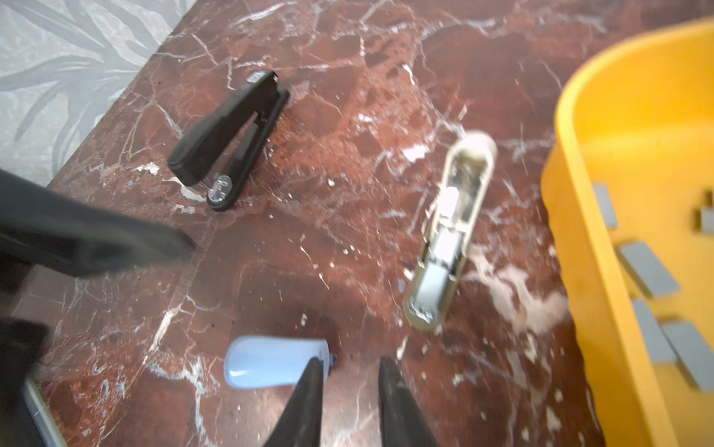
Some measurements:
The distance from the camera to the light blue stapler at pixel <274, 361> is 14.6 cm.
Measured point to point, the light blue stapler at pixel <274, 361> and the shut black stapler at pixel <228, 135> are 19.7 cm apart.
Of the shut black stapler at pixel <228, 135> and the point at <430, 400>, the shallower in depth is the point at <430, 400>.
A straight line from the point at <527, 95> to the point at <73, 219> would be 28.3 cm long.
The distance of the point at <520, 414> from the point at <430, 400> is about 4.6 cm.
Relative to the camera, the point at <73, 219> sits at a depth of 8.3 cm.
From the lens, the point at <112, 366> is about 23.2 cm away.
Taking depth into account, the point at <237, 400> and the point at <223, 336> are 4.7 cm apart.
